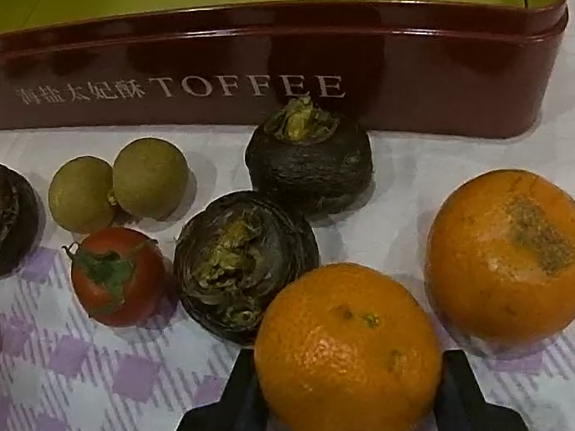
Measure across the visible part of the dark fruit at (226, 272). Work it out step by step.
Actual size: about 3.5 cm
Edge pixels: (190, 315), (283, 207)
Size in pixels = sqrt((283 - 190)^2 + (315 - 207)^2) = 143 px
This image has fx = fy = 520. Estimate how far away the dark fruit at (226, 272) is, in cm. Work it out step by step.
Depth = focal length * actual size / size in pixels = 520 * 3.5 / 143 = 12.7 cm
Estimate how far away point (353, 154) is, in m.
0.13
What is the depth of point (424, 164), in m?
0.15
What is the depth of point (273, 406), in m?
0.10
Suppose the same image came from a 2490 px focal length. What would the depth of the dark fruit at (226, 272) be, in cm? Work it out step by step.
Depth = focal length * actual size / size in pixels = 2490 * 3.5 / 143 = 60.9 cm
